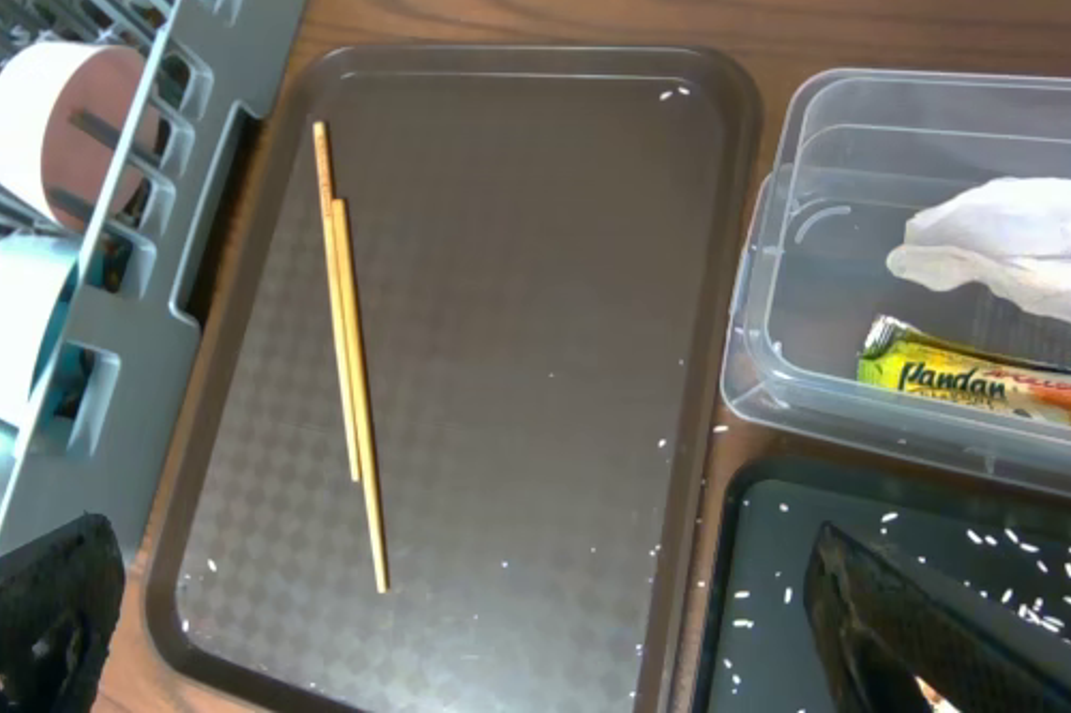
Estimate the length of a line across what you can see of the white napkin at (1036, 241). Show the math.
Actual size ≈ 5.4 cm
Edges: (1017, 302), (1056, 180)
Size in the image = sqrt((1056 - 1017)^2 + (302 - 180)^2) = 128 px
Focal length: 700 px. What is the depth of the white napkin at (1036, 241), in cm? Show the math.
Distance = focal length * actual size / size in the image = 700 * 5.4 / 128 = 29.5 cm
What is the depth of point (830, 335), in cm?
34.2
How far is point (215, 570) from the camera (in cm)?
41.4
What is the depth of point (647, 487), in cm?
35.2
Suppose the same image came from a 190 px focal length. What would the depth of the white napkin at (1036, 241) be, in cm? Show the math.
Distance = focal length * actual size / size in the image = 190 * 5.4 / 128 = 8.0 cm
